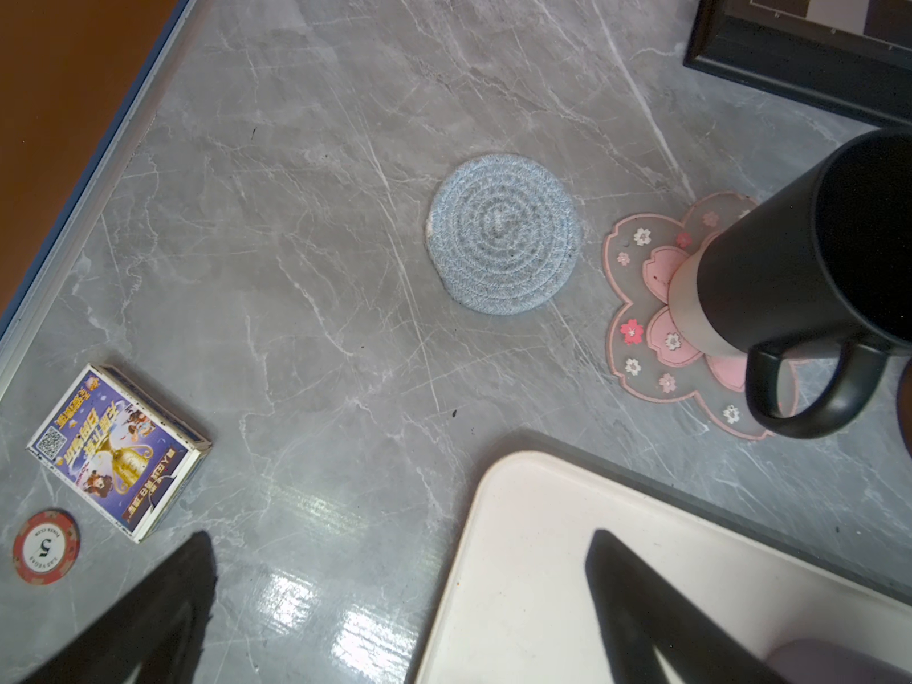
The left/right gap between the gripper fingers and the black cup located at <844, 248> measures ten inches to the right.
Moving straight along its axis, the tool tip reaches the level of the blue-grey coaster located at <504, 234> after eight inches.
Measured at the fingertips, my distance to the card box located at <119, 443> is nine inches.
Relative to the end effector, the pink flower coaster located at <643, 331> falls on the right.
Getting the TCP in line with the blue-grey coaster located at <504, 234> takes three inches to the right and one inch up.
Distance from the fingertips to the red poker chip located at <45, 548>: eleven inches.
